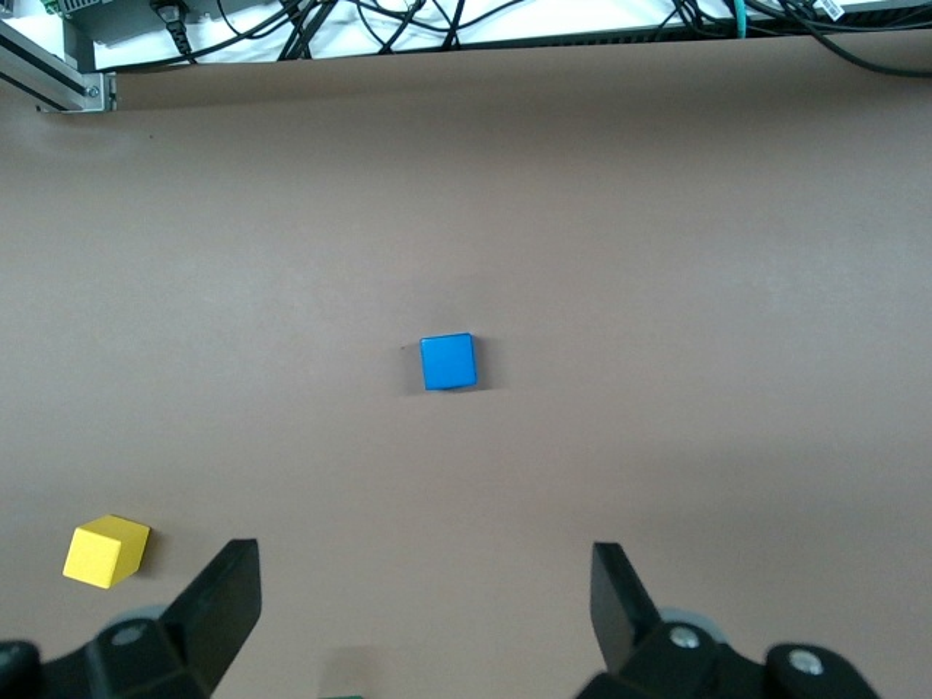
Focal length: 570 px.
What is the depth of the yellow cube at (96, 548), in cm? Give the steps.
Actual span ~ 6.7 cm
Edges: (72, 541), (140, 561)
Span in pixels = sqrt((140 - 72)**2 + (561 - 541)**2) = 71 px
Distance = focal length * actual span / span in pixels = 570 * 6.7 / 71 = 53.8 cm
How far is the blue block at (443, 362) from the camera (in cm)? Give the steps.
Actual span ~ 5.4 cm
Edges: (420, 365), (477, 359)
Span in pixels = sqrt((477 - 420)**2 + (365 - 359)**2) = 57 px
Distance = focal length * actual span / span in pixels = 570 * 5.4 / 57 = 54.0 cm
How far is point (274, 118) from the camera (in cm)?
59.3
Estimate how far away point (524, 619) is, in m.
0.584
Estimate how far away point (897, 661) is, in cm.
56.6
